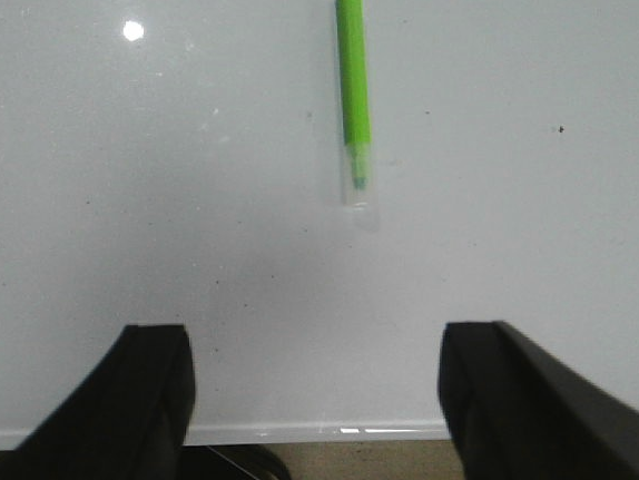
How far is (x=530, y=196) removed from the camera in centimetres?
32.7

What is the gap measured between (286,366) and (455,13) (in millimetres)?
238

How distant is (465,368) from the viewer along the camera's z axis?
0.324ft

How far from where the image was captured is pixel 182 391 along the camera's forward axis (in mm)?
104

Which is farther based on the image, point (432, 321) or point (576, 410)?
point (432, 321)

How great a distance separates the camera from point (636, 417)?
0.08 m

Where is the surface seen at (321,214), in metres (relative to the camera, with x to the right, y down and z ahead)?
(0.001, -0.015, 0.318)

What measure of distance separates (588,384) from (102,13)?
33.9 cm

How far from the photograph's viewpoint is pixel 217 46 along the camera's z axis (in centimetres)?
33.1

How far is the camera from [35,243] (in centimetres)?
30.6

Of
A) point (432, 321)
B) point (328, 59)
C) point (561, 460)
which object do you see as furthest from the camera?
point (328, 59)

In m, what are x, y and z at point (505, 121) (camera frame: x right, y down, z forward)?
(0.112, -0.071, 0.333)

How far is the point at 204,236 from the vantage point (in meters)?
0.31

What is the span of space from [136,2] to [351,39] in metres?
0.14

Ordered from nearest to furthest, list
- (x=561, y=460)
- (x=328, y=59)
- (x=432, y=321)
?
(x=561, y=460) < (x=432, y=321) < (x=328, y=59)

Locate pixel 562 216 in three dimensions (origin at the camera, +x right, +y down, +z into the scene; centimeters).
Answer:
(14.2, -1.4, 32.6)

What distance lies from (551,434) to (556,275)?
257 millimetres

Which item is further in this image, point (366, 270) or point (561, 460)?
point (366, 270)

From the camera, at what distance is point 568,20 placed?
1.136 feet

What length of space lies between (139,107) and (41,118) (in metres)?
0.06

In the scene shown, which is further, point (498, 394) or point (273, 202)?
point (273, 202)

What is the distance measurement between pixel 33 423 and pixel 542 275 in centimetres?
29.0

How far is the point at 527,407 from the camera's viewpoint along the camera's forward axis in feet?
0.29
